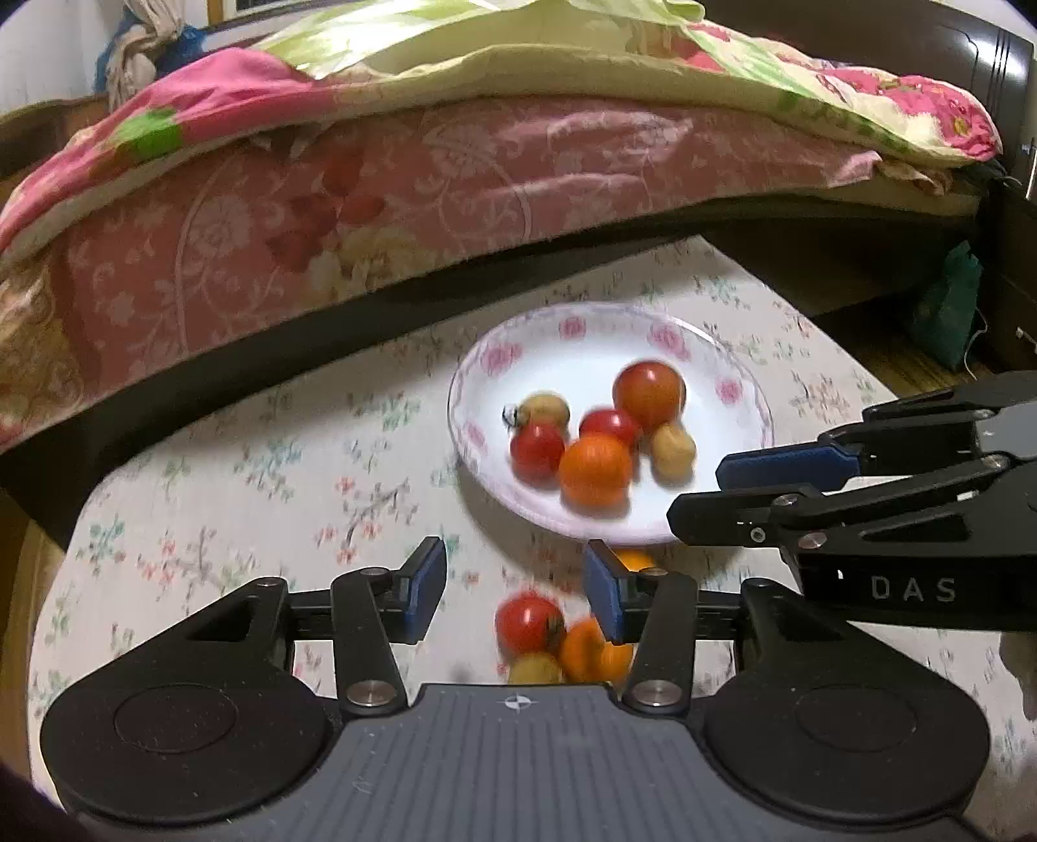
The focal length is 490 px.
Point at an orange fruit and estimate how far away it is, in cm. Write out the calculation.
Position in the image: (595, 469)
Opposite edges: (588, 507), (602, 434)
Apparent span = sqrt((602 - 588)**2 + (507 - 434)**2) = 74 px
True span ~ 3.6 cm
Distance from the camera = focal length * true span / apparent span = 490 * 3.6 / 74 = 23.8 cm
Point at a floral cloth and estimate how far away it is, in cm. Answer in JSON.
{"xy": [325, 475], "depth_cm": 26.6}
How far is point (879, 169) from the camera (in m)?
0.435
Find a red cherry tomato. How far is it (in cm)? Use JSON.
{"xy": [531, 624], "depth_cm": 18.6}
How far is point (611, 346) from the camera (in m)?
0.319
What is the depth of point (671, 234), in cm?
38.1
